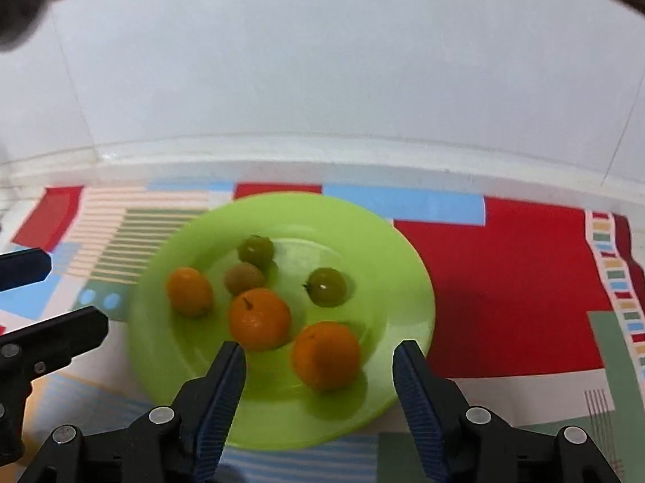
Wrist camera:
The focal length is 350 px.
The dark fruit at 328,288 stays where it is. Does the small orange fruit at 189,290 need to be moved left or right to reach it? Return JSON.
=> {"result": "right"}
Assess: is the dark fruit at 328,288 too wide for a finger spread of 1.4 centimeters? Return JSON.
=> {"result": true}
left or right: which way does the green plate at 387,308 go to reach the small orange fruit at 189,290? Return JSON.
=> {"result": "left"}
